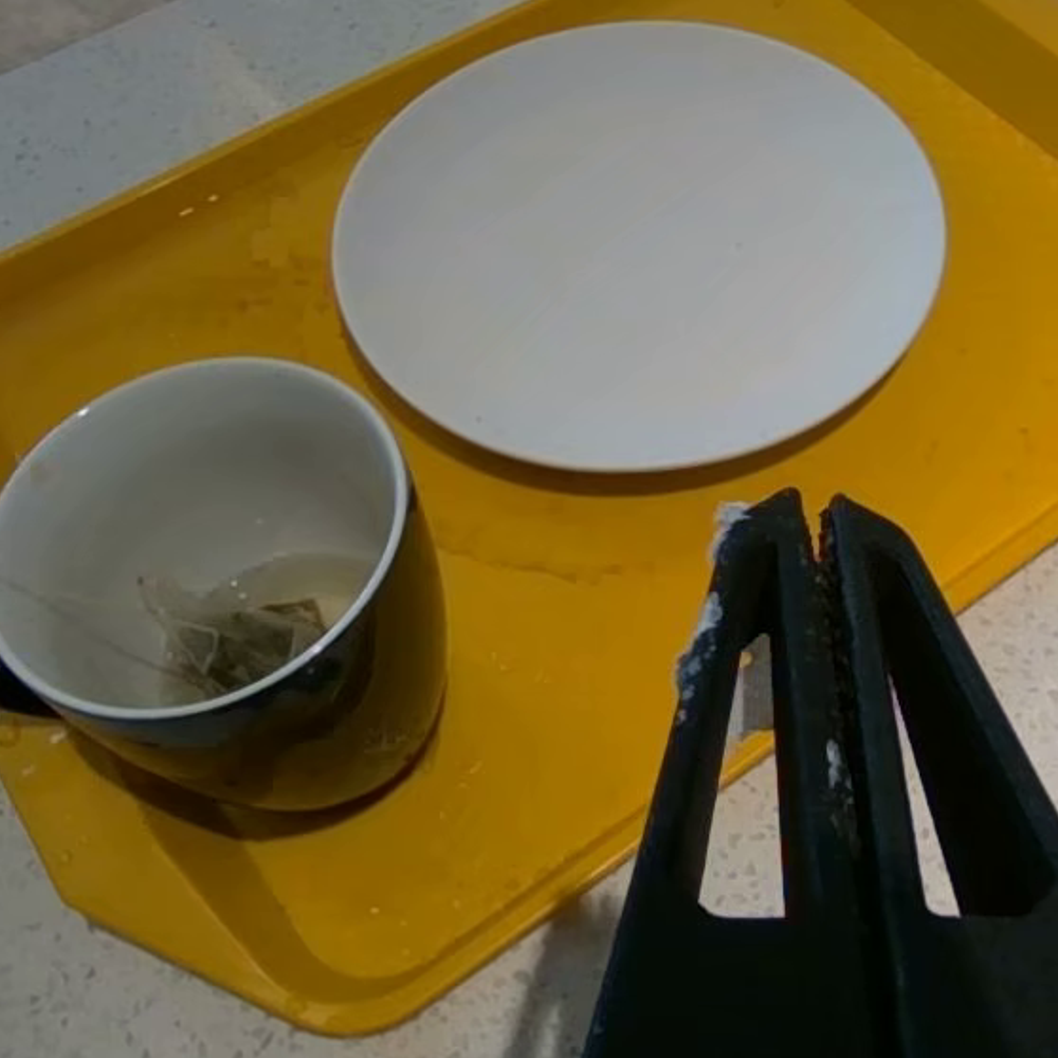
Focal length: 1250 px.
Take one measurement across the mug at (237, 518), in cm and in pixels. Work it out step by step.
Actual size ≈ 9.3 cm
Edge pixels: (136, 762), (301, 366)
Apparent size = √((301 − 136)² + (762 − 366)²) = 429 px
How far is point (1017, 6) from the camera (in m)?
0.454
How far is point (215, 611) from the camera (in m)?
0.325
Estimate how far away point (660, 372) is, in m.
0.391
